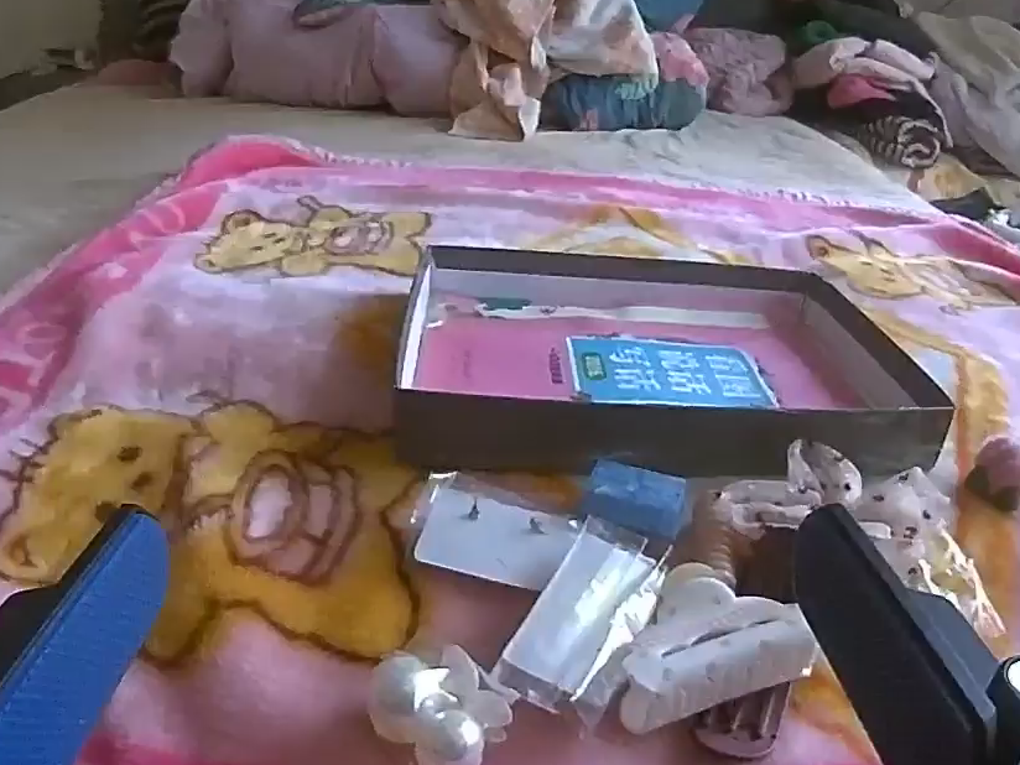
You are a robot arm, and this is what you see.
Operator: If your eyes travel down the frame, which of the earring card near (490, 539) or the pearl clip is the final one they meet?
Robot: The pearl clip.
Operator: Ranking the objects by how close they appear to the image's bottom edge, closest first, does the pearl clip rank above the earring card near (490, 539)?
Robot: Yes.
